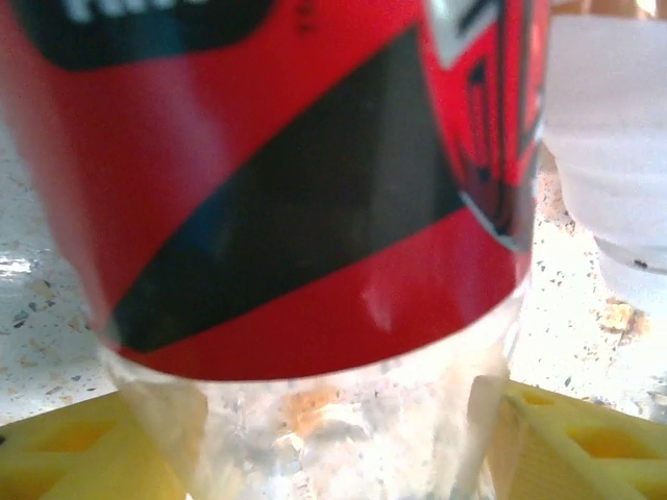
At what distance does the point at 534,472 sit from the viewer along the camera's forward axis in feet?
0.216

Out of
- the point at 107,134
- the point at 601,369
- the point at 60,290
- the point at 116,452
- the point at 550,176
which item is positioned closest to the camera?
the point at 107,134

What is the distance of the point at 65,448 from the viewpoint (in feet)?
0.222

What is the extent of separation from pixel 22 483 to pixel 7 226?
5.2 centimetres

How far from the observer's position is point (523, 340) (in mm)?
157

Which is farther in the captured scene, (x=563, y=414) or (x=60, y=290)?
(x=60, y=290)

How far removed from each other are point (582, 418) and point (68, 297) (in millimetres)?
109

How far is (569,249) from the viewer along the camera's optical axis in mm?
147

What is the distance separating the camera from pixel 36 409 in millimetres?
99

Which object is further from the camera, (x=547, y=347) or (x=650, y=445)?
(x=547, y=347)

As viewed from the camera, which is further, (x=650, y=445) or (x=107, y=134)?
(x=650, y=445)

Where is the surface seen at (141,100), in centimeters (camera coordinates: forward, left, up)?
(3.3, 1.6, 1.2)

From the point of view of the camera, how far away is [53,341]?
9.5 centimetres

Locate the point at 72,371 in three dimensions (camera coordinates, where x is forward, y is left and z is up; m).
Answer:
(0.099, 0.064, -0.030)

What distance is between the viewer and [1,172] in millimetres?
80

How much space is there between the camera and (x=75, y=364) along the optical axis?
0.099 metres

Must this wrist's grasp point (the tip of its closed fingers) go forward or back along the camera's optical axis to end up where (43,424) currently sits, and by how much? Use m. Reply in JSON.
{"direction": "back", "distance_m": 0.026}

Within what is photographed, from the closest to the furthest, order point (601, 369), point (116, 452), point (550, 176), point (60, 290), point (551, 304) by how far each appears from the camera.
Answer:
point (116, 452), point (60, 290), point (550, 176), point (551, 304), point (601, 369)

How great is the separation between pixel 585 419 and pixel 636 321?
14.3 cm

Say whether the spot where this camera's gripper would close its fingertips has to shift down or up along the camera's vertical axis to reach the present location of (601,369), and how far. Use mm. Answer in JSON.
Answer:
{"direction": "down", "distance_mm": 21}

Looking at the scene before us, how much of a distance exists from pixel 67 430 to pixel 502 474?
0.261ft

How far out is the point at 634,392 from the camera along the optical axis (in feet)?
0.660

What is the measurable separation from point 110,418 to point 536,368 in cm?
15.6

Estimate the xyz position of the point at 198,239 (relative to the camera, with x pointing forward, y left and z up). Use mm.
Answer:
(37, 12, 1)

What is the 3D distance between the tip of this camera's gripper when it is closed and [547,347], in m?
0.111

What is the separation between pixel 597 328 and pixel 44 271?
19.7 cm

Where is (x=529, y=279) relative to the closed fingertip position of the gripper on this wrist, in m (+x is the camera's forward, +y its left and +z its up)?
(0.046, -0.066, 0.024)
